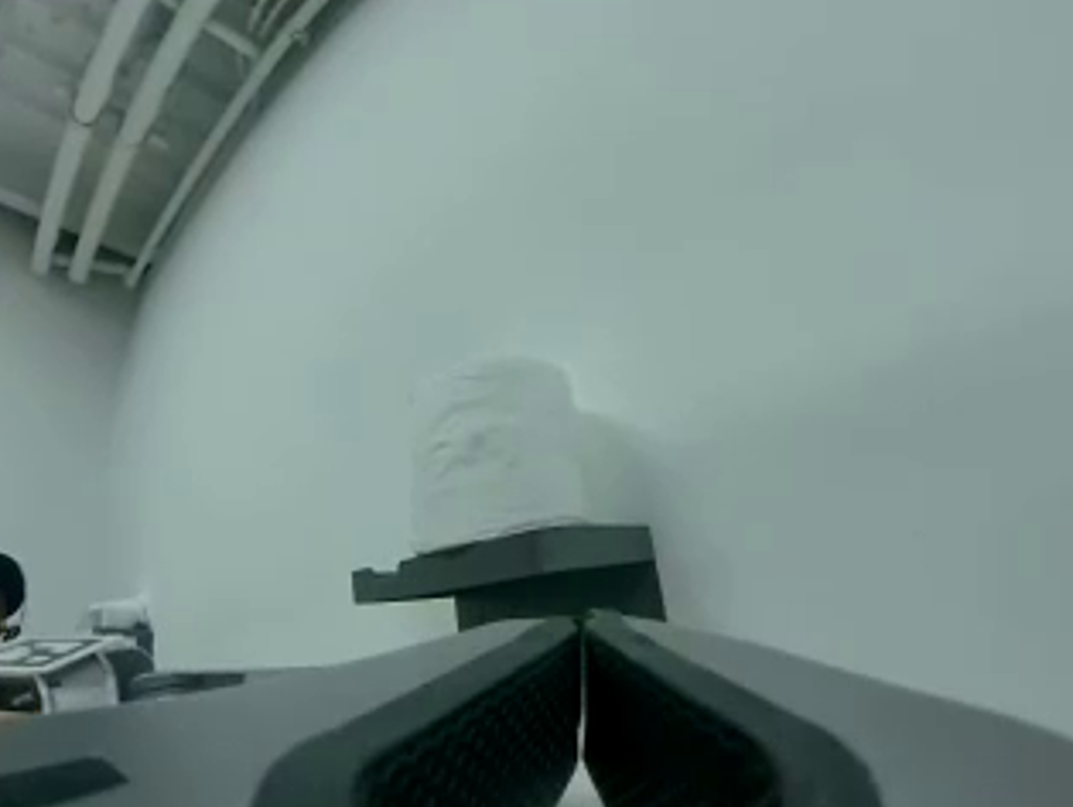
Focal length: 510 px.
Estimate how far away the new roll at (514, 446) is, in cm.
28.5
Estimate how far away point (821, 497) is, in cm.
24.8
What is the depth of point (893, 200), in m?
0.270
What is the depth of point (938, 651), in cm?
19.3
